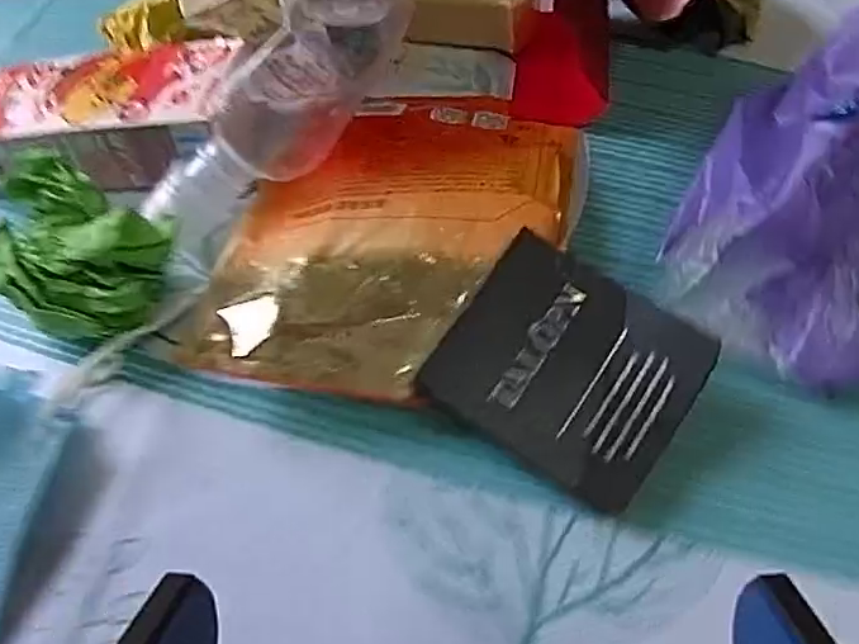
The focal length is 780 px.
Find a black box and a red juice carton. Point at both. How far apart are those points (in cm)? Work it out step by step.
Black box: at (575, 375), depth ≈ 22.0 cm
Red juice carton: at (94, 109), depth ≈ 27.0 cm
Difference across the image ≈ 20.9 cm
Depth difference = 27.0 − 22.0 = 5.0 cm
Total distance = √(difference across the image² + depth difference²) = √(20.9² + 5.0²) = 21.5 cm
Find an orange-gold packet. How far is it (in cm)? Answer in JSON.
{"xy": [398, 261], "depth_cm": 24.0}
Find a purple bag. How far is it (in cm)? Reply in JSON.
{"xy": [854, 211], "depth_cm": 21.9}
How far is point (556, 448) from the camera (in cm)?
21.6
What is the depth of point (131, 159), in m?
0.281
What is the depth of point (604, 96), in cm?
28.7
